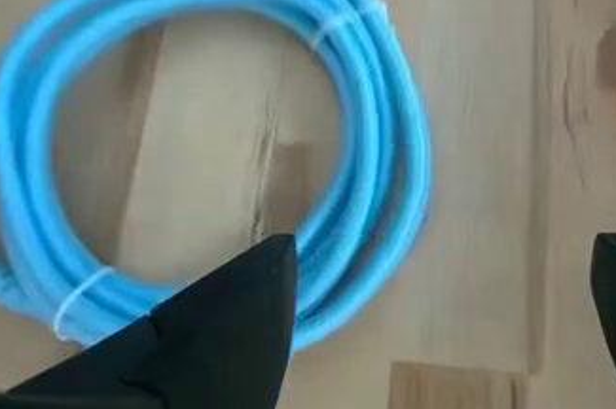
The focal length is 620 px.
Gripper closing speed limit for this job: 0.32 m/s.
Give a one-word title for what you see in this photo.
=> Coil
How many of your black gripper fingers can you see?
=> Two fingers
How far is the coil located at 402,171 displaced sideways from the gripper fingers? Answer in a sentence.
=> The lateral move that lines the hand up with the coil located at 402,171 is 0.9cm left.
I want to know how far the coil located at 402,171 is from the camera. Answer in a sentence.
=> The scene depth at the coil located at 402,171 is 18.5cm.
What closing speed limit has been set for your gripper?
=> My gripper's closing speed limit is 0.32 m/s.
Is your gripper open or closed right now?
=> Open
